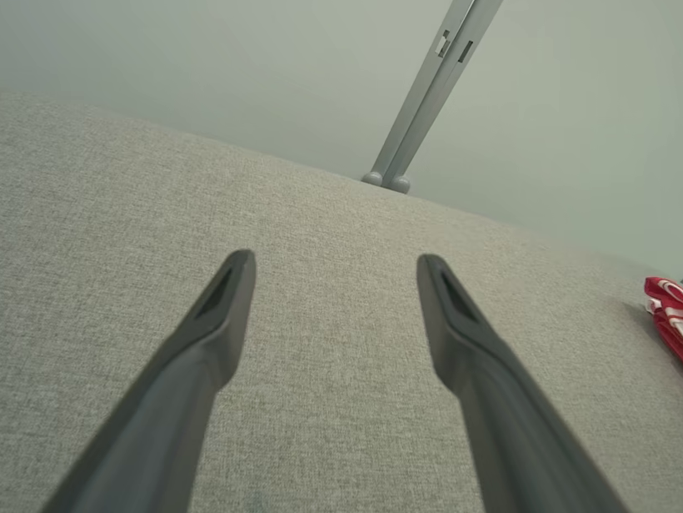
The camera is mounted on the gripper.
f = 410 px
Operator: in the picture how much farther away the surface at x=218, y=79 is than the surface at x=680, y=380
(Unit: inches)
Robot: 9.6 inches.
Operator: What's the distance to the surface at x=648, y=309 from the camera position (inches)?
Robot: 16.9 inches.
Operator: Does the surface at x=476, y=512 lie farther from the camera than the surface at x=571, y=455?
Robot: Yes.
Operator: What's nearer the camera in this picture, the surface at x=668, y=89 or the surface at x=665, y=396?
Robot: The surface at x=665, y=396.
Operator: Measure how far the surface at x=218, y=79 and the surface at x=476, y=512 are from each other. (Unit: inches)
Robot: 24.0 inches.
